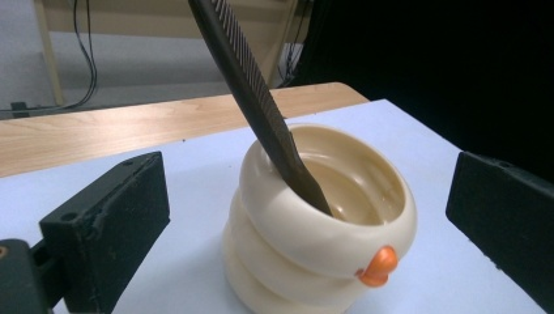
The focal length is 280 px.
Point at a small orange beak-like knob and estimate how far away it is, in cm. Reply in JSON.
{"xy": [374, 278], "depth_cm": 13.0}
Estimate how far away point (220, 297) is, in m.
0.185
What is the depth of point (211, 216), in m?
0.231
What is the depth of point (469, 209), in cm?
8.7
